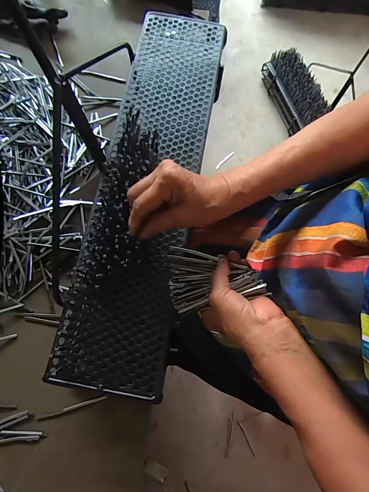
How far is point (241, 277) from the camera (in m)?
0.34
